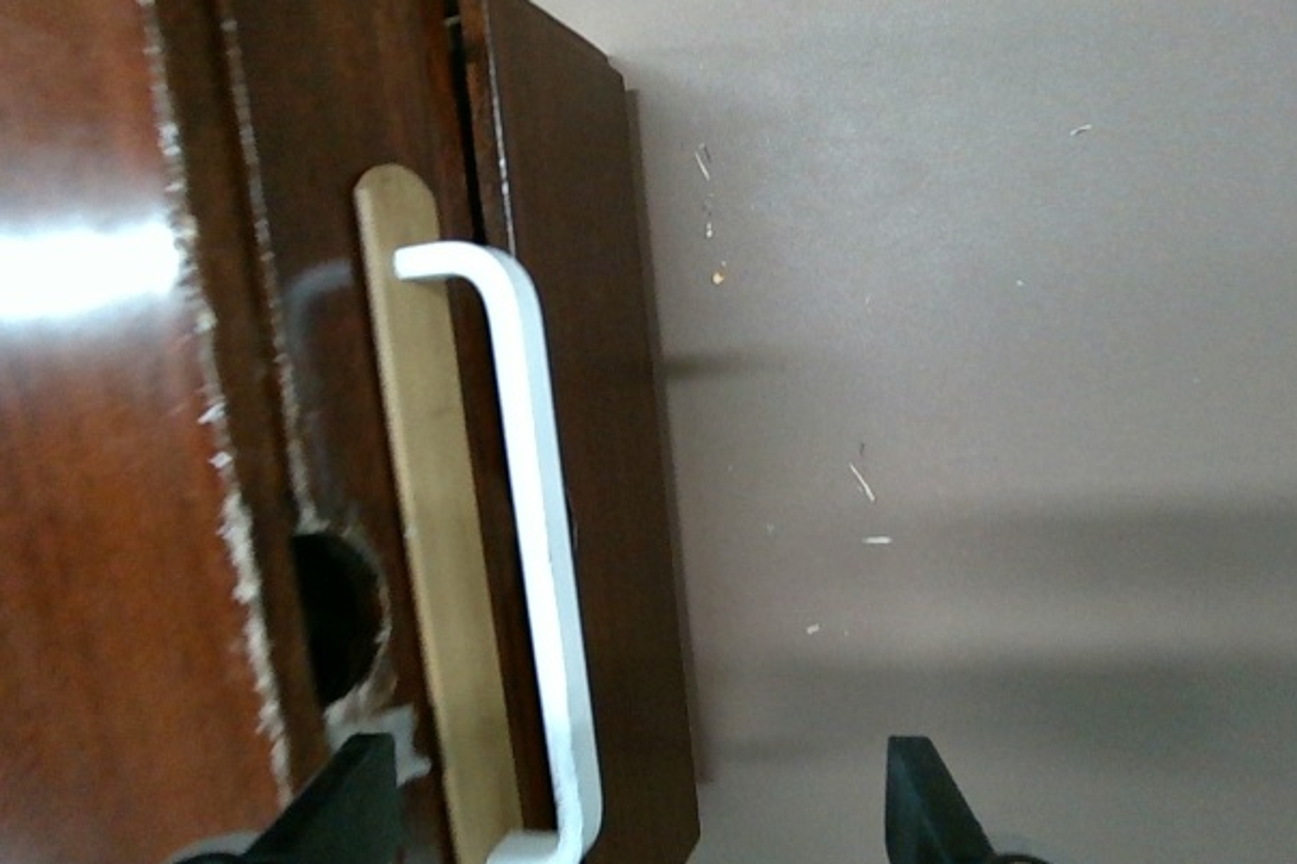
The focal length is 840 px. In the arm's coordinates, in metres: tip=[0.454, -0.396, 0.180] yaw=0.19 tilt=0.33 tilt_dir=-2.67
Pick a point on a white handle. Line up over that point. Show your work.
White handle: pixel (533, 860)
Where the gripper would land: (817, 513)
Error right in the picture ≈ -0.043 m
Error up in the picture ≈ -0.052 m
Picture right, in the arm's axes = (cos(yaw), sin(yaw)) = (cos(0.19), sin(0.19)) = (0.982, 0.189)
Picture up, in the arm's axes = (-sin(yaw), cos(yaw)) = (-0.189, 0.982)
Move = error right · picture right + error up · picture up = -0.043 · (0.982, 0.189) + (-0.052) · (-0.189, 0.982) = (-0.032, -0.059) m
New position = tip + move = (0.454, -0.396) + (-0.032, -0.059) = (0.422, -0.455) m
Length of the move = √((-0.032)² + (-0.059)²) = 0.067 m
Already lined up (within 0.02 m)? 0.067 ≥ 0.02, so no
